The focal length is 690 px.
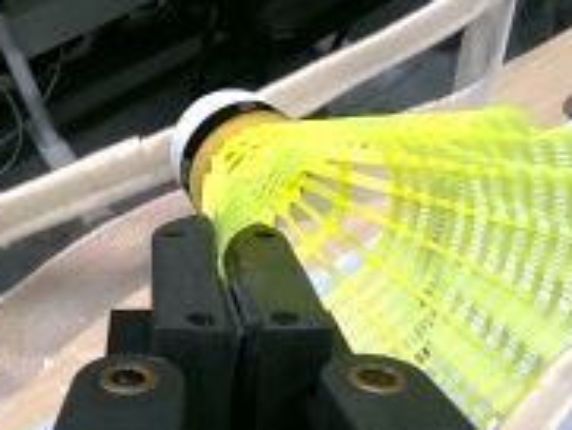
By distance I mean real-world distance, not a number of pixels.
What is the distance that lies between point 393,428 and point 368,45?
0.413ft

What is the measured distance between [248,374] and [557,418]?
79mm

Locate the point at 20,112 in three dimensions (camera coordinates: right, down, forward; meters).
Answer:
(-0.730, -0.286, 1.827)

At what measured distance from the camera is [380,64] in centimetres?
18.0

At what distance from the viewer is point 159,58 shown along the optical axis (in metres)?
1.95

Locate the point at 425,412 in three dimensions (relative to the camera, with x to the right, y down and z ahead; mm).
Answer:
(14, 20, 71)

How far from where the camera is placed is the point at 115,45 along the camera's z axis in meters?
2.03

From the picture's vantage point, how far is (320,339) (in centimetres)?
8.4

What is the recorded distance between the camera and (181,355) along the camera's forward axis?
83 mm

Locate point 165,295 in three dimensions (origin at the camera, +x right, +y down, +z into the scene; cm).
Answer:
(-1.6, 1.1, 9.0)

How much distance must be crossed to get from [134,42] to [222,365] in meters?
2.08

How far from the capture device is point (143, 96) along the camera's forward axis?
1814 mm

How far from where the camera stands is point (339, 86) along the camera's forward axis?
17.4 cm

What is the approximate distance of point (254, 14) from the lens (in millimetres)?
1172

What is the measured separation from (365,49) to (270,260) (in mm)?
90

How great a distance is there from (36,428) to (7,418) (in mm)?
20

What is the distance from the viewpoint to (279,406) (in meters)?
0.08
